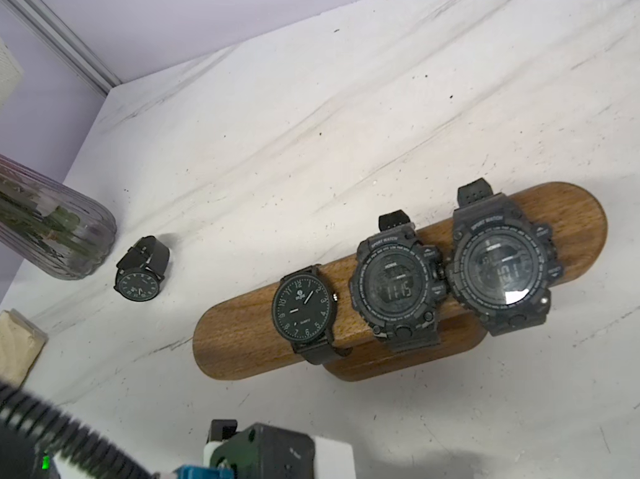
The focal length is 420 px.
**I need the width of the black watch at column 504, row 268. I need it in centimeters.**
5.0 centimeters

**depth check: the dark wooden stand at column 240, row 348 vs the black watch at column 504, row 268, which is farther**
the dark wooden stand

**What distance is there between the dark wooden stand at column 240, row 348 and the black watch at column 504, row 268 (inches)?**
6.5 inches

